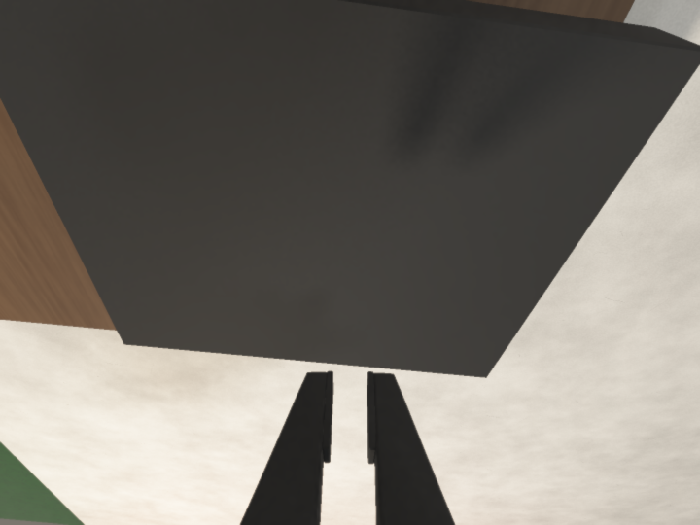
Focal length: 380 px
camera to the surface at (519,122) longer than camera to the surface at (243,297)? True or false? False.
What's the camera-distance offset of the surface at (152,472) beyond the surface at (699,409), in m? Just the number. 0.156
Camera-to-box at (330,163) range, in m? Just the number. 0.146
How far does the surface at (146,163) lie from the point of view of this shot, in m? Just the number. 0.148
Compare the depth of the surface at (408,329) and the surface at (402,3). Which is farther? surface at (408,329)
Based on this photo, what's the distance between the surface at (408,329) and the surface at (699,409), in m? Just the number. 0.306
